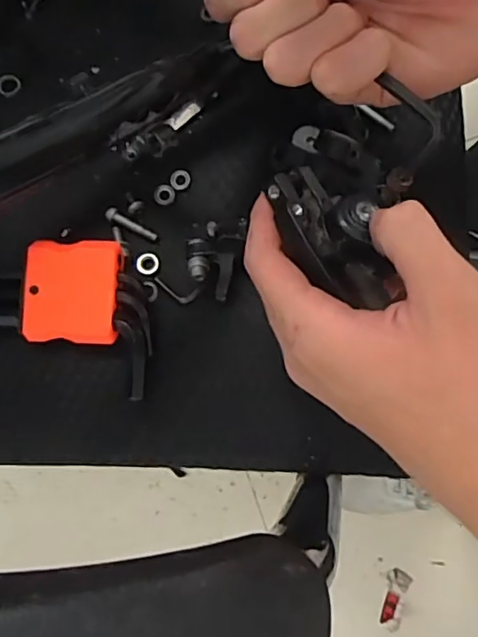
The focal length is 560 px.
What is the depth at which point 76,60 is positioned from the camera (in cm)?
33.8

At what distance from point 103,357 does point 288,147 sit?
159mm

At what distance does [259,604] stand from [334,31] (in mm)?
183

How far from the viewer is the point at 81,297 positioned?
0.980 feet

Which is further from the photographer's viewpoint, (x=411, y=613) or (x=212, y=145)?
(x=411, y=613)

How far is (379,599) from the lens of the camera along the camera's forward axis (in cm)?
73.3

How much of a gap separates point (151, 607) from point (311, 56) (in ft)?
0.588

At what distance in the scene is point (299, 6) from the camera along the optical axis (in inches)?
7.68

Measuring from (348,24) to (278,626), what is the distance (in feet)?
0.627

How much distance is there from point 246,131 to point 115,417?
0.181m

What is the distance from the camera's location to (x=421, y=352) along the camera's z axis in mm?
189

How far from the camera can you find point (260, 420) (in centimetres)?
31.0

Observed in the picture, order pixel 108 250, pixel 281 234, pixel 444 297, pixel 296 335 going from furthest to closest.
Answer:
pixel 108 250
pixel 281 234
pixel 296 335
pixel 444 297

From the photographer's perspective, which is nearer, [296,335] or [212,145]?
[296,335]

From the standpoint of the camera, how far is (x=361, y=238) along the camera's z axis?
0.729 feet

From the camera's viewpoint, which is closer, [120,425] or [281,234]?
[281,234]

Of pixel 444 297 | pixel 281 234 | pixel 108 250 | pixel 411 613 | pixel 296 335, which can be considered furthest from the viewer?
pixel 411 613

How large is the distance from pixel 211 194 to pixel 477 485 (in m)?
0.205

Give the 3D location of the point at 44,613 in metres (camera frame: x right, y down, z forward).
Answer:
(-0.039, 0.059, 0.120)

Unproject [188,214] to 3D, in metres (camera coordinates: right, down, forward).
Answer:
(-0.029, -0.061, 0.321)

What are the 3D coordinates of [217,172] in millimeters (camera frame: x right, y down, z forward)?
(-13, -87, 325)

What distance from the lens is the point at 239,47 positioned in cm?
21.2

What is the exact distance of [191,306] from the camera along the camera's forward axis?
1.037 ft
